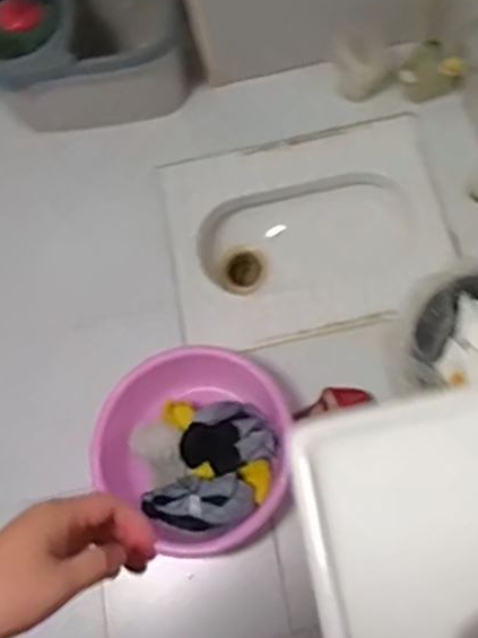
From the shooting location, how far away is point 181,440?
48.78 inches

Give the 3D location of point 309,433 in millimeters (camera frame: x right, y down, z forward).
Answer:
(48, 73, 485)

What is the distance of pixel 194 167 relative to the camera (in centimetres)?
151.1

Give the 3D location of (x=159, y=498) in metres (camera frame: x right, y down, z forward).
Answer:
(-0.125, 0.288, 1.238)

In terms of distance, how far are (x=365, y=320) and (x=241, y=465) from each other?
0.361 meters

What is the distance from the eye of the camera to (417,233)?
145.8 cm

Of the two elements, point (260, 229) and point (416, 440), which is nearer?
point (416, 440)

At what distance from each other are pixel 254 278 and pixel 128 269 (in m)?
0.372

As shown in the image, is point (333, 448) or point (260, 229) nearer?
point (333, 448)

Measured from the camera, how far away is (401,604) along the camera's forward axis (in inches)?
17.58

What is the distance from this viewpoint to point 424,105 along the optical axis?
1.435 metres

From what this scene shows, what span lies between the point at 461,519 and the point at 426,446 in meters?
0.047

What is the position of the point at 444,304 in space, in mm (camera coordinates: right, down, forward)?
(324, -26, 1097)

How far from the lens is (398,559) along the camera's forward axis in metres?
0.451

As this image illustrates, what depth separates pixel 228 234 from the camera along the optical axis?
1532 millimetres

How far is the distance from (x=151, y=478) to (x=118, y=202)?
70.6cm

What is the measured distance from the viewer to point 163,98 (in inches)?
59.47

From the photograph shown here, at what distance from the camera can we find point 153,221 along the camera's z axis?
1.727m

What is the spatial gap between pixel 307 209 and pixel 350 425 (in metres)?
1.091

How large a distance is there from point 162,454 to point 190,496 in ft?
0.287
